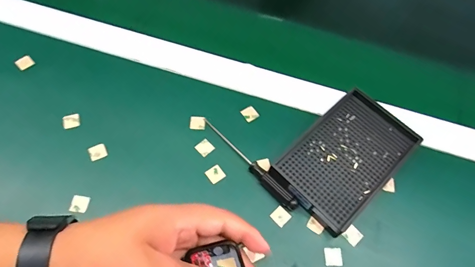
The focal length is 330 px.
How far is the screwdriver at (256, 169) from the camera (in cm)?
33.7
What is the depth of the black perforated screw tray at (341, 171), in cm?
33.9
